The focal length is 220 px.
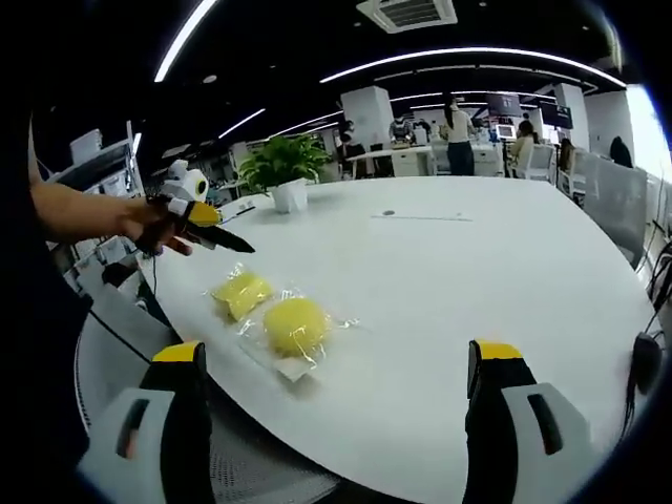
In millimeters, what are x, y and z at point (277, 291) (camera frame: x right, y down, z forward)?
(-112, 80, 397)

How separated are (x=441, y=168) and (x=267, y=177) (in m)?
2.819

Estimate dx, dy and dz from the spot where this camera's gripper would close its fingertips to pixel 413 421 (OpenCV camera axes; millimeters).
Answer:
(57, 102, 18)

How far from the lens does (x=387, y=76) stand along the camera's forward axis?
396.5cm

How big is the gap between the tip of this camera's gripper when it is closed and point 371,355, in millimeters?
126

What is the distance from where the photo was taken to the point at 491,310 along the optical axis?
234mm

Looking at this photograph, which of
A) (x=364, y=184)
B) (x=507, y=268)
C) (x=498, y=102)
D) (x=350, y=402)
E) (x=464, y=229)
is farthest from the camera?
(x=498, y=102)

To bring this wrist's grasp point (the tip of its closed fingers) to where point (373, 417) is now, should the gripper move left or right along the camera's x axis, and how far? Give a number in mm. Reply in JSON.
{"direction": "right", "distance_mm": 22}

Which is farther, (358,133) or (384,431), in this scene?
(358,133)

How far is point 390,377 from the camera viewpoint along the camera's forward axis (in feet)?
0.652

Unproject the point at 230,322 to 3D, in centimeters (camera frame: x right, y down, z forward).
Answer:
(-18.3, 12.8, 33.2)

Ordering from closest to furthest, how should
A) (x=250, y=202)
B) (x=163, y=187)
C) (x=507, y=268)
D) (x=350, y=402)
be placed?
(x=350, y=402), (x=163, y=187), (x=507, y=268), (x=250, y=202)

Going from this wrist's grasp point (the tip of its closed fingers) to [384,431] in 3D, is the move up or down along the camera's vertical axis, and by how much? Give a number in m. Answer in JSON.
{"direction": "down", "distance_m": 0.109}

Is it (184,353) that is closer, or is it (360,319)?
(184,353)

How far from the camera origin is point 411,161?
9.543 feet

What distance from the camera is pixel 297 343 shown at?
0.777 feet

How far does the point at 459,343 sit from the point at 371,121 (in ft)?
18.260

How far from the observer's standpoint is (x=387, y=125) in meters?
4.753

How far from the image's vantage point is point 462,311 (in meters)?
0.251

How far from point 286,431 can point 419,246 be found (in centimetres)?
39.7

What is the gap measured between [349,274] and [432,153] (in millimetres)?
3186

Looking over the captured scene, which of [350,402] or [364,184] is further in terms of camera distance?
[364,184]

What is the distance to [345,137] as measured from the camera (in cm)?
458.7

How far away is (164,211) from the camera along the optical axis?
0.829ft

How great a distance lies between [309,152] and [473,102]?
20.870 ft

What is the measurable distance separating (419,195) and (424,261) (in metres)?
0.460

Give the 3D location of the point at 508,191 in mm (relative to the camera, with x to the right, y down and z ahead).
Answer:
(644, -213, 633)
